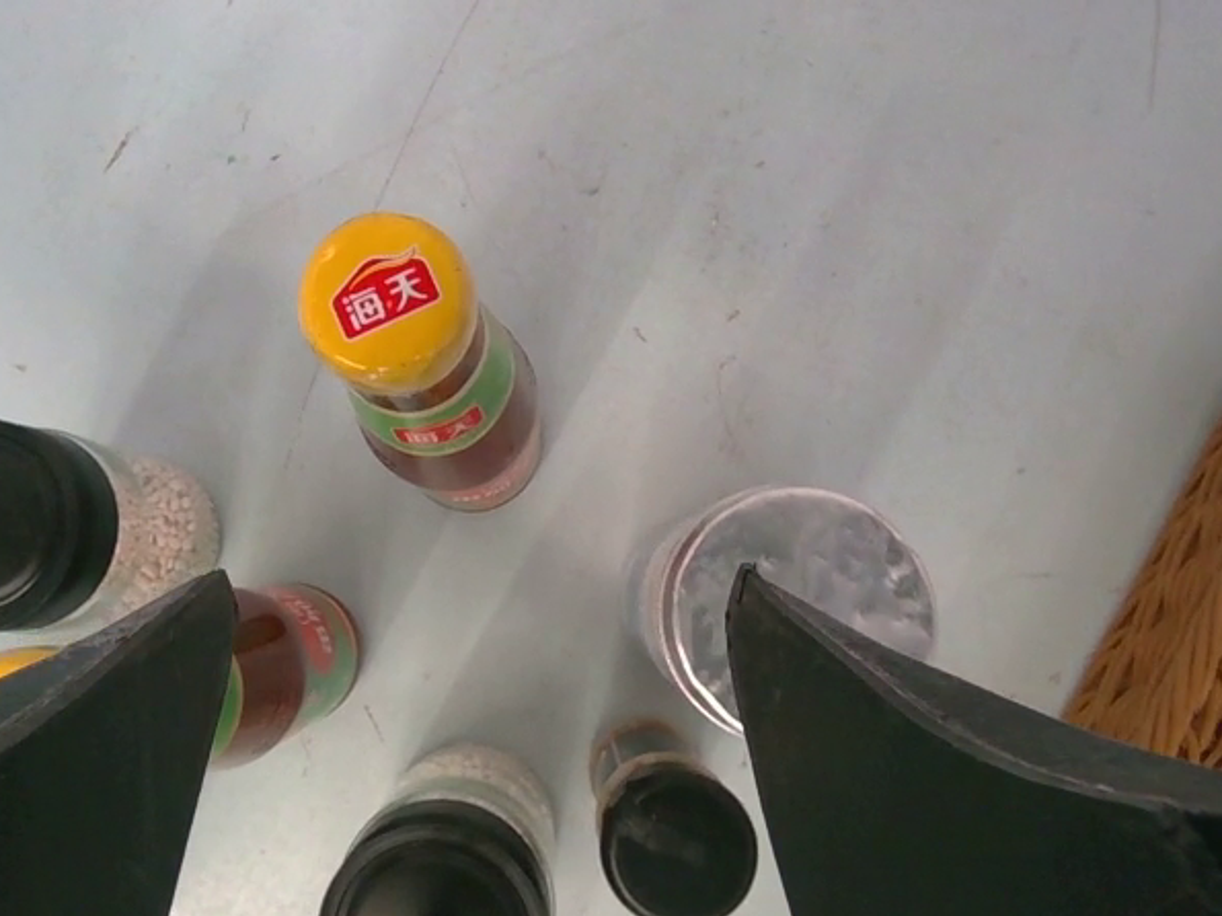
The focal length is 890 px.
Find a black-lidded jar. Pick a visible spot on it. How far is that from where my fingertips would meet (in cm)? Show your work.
Where the fingertips would meet: pixel (476, 593), depth ~ 14.9 cm
Black-lidded jar: pixel (33, 532), depth ~ 24.4 cm
Forward = object depth - fingertip depth = 24.4 - 14.9 = 9.5 cm
Right of the fingertips ~ -12.3 cm
Down from the fingertips ~ -0.6 cm
Straight-line distance = sqrt(forward**2 + right**2 + down**2) = sqrt(9.5**2 + (-12.3)**2 + (-0.6)**2) = 15.6 cm
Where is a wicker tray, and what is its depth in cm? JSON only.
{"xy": [1212, 687], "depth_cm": 26.5}
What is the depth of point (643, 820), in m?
0.233
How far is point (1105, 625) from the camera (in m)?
0.326
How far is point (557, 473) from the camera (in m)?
0.346
